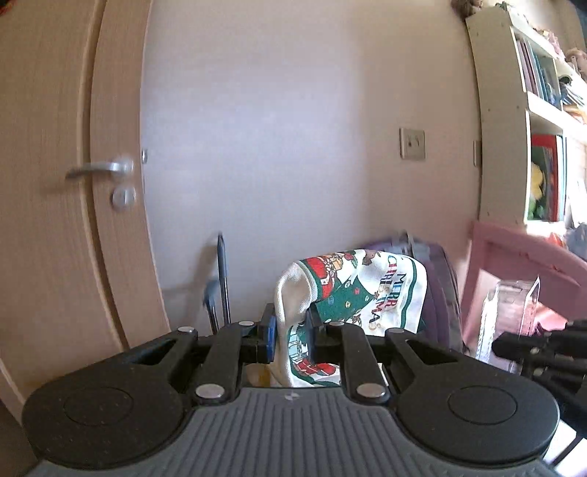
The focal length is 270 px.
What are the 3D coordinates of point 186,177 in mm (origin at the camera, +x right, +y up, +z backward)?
(-259, 170, -639)

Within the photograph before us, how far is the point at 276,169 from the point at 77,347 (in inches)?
28.55

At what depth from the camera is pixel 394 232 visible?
2.484 feet

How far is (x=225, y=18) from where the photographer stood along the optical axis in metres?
0.524

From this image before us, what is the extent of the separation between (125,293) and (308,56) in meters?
0.748

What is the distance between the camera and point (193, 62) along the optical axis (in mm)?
553

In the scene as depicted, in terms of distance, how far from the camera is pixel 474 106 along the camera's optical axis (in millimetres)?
673

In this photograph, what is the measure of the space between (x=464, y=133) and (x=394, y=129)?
27.3 centimetres

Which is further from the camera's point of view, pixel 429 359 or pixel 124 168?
pixel 124 168

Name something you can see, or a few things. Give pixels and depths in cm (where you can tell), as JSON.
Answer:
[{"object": "wooden door", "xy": [55, 184]}, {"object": "metal handle", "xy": [99, 169], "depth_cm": 43.1}, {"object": "pink desk", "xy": [521, 257], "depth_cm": 58.7}, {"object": "white Christmas-print bag", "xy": [352, 290]}, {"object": "bookshelf", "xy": [532, 128]}]

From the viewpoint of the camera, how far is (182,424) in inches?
1.85

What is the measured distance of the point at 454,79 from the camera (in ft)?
2.109

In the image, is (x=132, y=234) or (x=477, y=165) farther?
(x=477, y=165)

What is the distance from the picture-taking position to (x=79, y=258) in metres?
0.506

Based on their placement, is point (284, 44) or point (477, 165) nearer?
point (284, 44)

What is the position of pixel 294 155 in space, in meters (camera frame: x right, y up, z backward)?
(0.009, 0.224, -0.663)

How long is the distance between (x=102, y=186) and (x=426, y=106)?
87.4cm

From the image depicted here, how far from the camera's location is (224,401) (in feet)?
0.186
